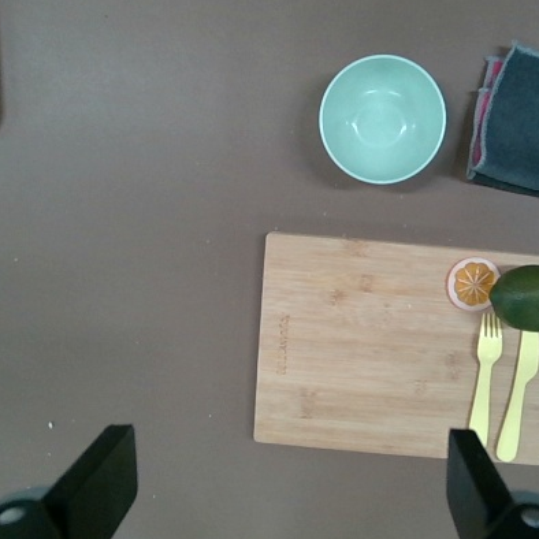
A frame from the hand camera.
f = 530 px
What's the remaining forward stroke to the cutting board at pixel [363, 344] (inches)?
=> 15.9in
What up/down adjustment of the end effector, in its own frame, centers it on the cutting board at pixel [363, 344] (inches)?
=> Down: 3.6in
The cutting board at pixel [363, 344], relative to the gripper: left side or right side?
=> Right
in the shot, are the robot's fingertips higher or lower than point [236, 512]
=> Higher
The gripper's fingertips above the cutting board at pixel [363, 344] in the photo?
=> No
